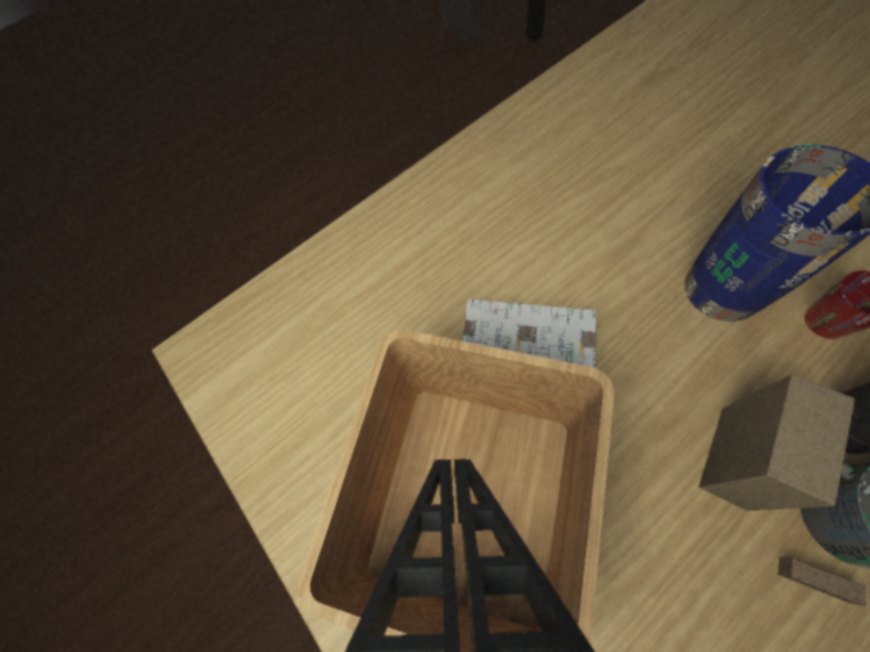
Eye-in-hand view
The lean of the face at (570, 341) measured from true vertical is 90°.
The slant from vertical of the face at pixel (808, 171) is 0°.
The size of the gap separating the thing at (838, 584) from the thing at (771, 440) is 39 mm.
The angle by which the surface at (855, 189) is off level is 90°.
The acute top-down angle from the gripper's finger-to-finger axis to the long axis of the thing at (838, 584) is 24°.
